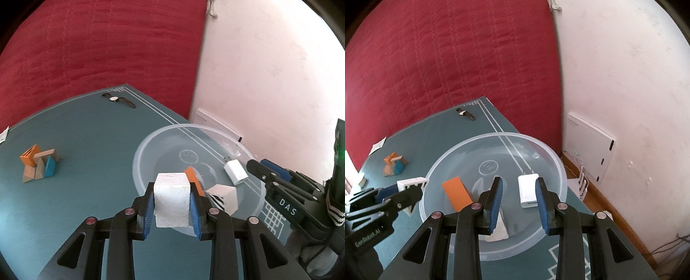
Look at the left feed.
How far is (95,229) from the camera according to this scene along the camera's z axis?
0.058m

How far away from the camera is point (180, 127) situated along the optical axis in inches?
10.75

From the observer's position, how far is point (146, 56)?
1.733ft

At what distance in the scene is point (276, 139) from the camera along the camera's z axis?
572 mm

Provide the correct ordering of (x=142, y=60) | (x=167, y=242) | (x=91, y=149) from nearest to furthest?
1. (x=167, y=242)
2. (x=91, y=149)
3. (x=142, y=60)

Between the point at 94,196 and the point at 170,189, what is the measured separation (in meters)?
0.134

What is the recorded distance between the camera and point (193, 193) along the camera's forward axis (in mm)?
105

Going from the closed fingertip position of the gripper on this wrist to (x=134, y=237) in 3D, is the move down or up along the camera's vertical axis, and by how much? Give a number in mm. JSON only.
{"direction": "down", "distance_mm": 19}

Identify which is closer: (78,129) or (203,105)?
(78,129)

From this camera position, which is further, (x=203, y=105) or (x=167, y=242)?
(x=203, y=105)

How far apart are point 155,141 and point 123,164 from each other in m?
0.071

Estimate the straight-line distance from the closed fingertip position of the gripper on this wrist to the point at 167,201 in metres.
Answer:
0.022

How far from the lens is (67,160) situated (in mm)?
202

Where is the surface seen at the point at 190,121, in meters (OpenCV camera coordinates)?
(0.141, -0.244, 1.060)

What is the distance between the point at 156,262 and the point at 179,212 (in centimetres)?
8.1

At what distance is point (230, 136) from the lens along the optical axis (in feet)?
0.904

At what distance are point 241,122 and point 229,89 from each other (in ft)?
0.684

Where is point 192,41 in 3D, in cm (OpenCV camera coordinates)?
(11.6, -67.8, 60.6)

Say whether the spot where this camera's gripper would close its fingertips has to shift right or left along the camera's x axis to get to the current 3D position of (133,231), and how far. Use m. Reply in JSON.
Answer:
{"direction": "left", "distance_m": 0.024}

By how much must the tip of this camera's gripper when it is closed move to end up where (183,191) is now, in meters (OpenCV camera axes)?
(0.009, -0.001, -0.021)

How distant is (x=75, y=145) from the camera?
0.234 m

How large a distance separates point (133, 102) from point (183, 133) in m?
0.233

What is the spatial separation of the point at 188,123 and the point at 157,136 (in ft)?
0.464

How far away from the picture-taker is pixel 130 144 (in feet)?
0.854

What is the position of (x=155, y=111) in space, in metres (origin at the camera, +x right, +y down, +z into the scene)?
(-0.053, -0.120, 0.380)

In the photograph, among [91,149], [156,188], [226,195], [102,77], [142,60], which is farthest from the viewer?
[142,60]

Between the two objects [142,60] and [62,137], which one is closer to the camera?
[62,137]
